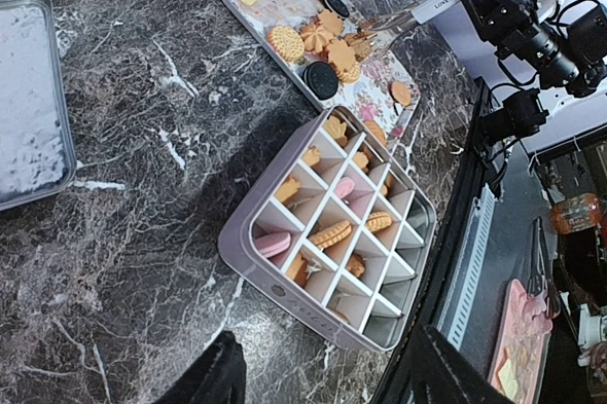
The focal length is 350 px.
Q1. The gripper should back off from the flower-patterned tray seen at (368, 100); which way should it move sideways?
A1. left

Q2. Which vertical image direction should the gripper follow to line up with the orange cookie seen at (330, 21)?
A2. up

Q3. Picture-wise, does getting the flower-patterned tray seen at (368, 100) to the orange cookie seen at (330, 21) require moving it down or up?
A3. up

